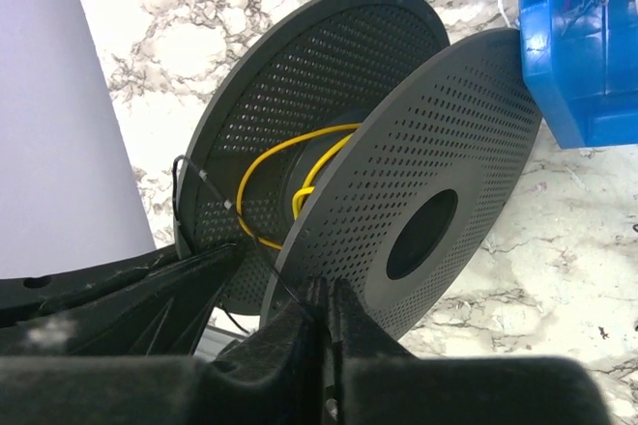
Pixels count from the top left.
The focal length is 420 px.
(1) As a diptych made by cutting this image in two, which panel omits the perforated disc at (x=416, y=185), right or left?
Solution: left
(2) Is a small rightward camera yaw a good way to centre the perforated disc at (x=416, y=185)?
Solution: yes
